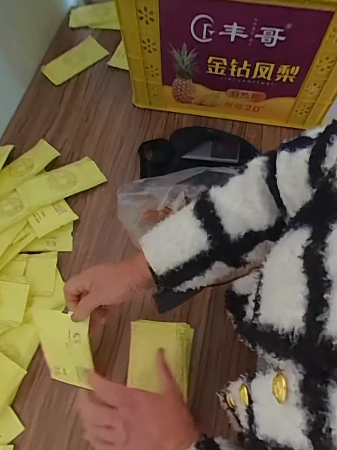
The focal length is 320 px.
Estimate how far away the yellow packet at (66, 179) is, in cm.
68.0
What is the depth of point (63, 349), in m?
0.48
